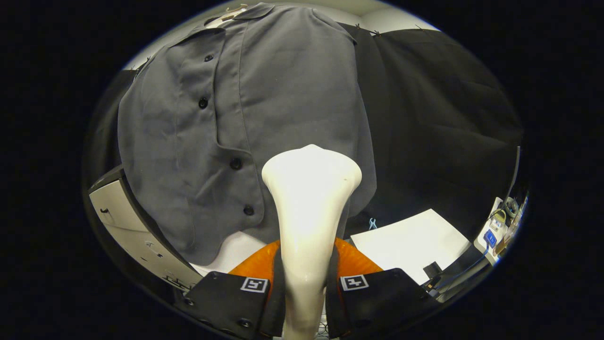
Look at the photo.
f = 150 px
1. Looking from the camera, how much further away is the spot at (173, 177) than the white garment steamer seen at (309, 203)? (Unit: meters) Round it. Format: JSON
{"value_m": 0.05}
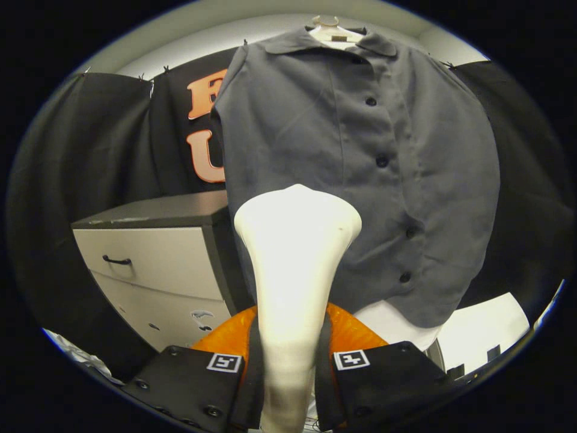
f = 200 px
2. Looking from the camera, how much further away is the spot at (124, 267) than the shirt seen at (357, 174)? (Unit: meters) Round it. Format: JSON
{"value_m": 0.10}
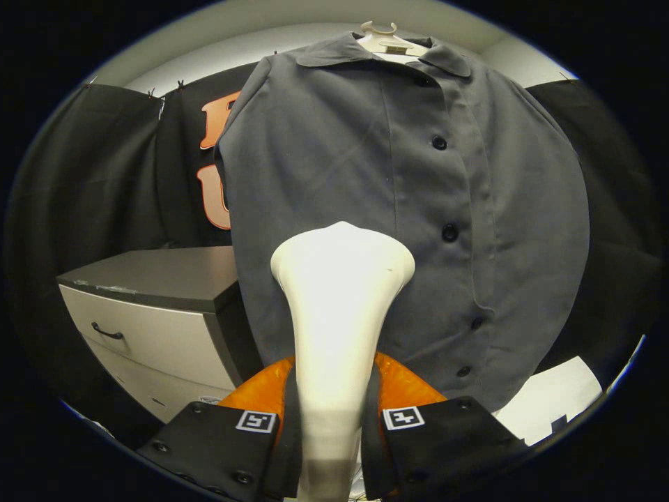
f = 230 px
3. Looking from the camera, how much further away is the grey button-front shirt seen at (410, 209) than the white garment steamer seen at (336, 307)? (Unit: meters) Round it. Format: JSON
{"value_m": 0.08}
